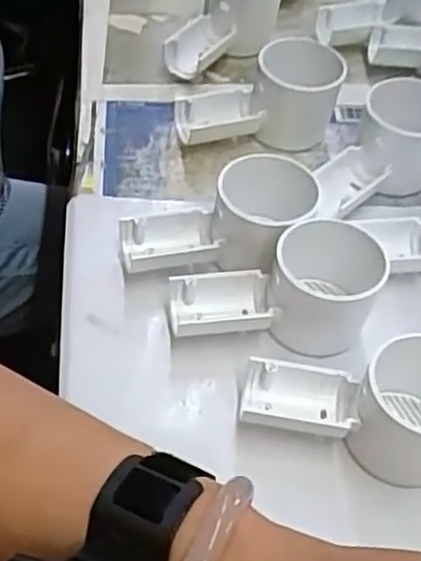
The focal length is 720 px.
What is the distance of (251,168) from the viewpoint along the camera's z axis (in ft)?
1.464

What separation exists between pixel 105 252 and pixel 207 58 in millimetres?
216

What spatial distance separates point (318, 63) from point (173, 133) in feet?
0.359

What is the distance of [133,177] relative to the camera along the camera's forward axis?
49.9 cm

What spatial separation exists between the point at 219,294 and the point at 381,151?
0.161 meters

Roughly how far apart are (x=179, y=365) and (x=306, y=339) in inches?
2.91

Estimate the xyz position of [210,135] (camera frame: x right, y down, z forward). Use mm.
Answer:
(-2, -97, 510)

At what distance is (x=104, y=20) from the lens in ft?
2.063

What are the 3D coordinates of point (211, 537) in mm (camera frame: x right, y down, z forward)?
(0, 99, 268)

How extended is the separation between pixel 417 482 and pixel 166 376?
142 millimetres

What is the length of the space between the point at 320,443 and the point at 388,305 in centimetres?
10.7

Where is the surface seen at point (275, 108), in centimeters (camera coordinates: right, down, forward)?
(4.3, -11.7, 52.4)

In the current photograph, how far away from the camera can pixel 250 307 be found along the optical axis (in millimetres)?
415

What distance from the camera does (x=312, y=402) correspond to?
1.259 feet

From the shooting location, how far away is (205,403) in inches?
15.43

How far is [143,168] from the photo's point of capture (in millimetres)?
505

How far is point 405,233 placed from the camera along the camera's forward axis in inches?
18.25

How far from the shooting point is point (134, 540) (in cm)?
26.8
